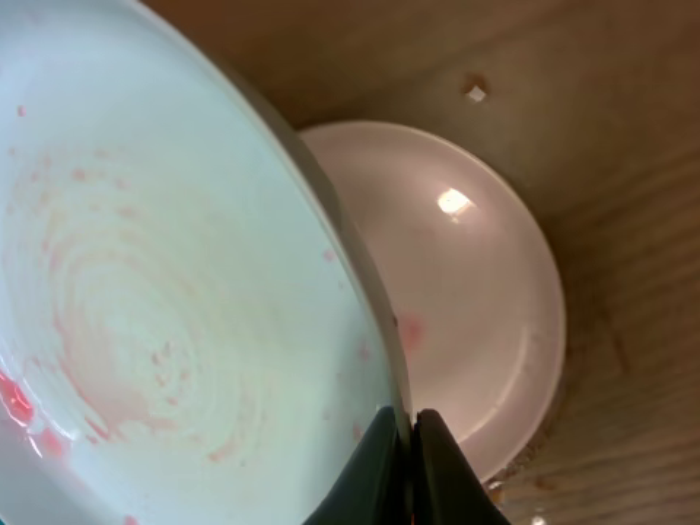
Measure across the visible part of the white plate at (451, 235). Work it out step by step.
Physical size ~ 16.3 cm
Edges: (398, 126), (527, 441)
Size in the image = sqrt((527 - 398)**2 + (441 - 126)**2) = 340 px
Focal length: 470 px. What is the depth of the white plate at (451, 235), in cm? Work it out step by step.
Distance = focal length * physical size / size in the image = 470 * 16.3 / 340 = 22.5 cm
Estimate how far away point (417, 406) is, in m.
0.24
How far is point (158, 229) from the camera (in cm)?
12.4
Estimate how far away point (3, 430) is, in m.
0.16
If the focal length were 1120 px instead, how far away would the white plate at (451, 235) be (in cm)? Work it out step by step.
Distance = focal length * physical size / size in the image = 1120 * 16.3 / 340 = 53.7 cm
